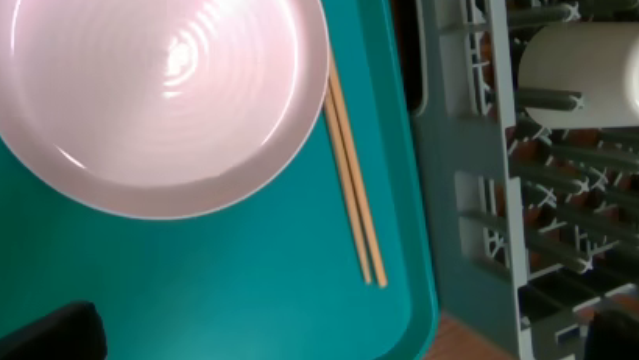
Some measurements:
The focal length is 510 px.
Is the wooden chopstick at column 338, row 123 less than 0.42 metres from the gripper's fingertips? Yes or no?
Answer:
yes
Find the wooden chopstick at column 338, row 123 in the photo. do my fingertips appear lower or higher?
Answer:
lower
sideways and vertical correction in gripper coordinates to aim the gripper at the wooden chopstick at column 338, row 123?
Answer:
left: 0.005 metres, down: 0.061 metres
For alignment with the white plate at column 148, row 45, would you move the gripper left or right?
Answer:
left
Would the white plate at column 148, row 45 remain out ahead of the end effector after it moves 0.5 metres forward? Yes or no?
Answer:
no
